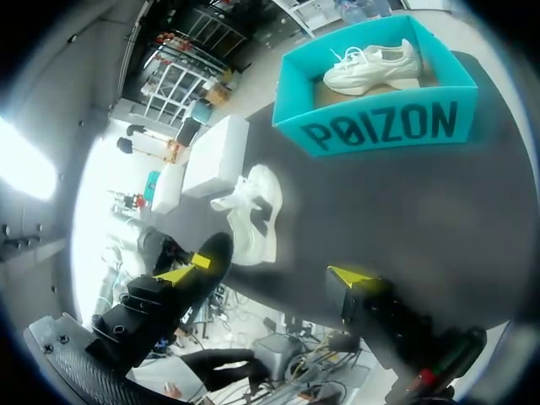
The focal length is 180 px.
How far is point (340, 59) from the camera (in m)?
0.331
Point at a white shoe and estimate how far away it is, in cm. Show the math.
Location: (257, 193)
Opposite edges: (238, 177), (270, 261)
Size in pixels = √((270 - 238)² + (261 - 177)²) = 90 px
Physical size ≈ 24.9 cm
Distance from the camera = focal length × physical size / size in pixels = 180 × 24.9 / 90 = 49.8 cm
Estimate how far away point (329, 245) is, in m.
0.364
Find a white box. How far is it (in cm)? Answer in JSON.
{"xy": [216, 159], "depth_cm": 61.9}
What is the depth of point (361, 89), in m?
0.339
